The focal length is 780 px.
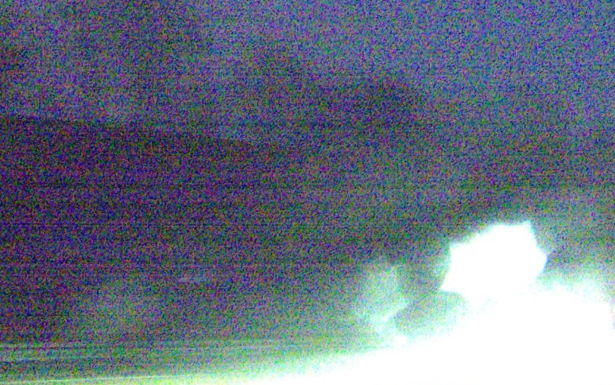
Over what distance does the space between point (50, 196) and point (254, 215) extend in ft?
33.4

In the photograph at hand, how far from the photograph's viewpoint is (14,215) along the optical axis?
3472 cm

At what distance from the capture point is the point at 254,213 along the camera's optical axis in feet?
135

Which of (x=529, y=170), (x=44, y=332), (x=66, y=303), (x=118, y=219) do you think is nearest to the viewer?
(x=44, y=332)

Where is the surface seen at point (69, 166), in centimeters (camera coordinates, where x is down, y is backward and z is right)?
(-114, -3897, -1167)

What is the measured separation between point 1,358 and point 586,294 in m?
27.9

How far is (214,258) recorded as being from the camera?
36351 mm

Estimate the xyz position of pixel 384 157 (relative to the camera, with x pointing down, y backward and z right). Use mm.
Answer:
(-2046, -50626, 4976)

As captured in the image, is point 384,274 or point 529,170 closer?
point 384,274

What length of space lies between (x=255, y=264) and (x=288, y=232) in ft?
10.4

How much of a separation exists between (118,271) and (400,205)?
15.9 meters

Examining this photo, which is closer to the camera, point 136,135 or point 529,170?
point 136,135

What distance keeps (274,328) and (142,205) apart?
35.3 ft

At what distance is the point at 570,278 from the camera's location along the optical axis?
3871cm

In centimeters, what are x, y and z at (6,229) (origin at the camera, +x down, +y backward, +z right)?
(152, -3327, -1269)

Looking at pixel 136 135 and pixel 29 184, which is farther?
pixel 136 135

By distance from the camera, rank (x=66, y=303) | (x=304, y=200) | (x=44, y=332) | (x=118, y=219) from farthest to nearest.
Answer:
(x=304, y=200), (x=118, y=219), (x=66, y=303), (x=44, y=332)

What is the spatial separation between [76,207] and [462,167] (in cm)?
2614

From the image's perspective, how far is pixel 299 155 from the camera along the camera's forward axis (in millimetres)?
47775

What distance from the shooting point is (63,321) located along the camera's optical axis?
2887 cm

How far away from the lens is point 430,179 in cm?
5185

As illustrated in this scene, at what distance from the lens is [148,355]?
88.7ft

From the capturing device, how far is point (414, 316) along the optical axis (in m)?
36.9
